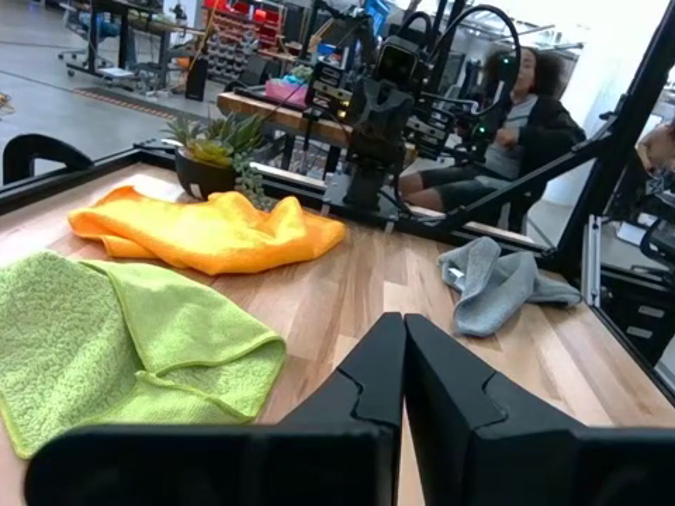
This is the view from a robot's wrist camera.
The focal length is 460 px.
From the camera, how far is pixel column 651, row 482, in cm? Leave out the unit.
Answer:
3.4
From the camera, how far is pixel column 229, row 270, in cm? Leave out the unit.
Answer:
47.7
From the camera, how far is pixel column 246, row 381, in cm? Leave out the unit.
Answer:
34.4
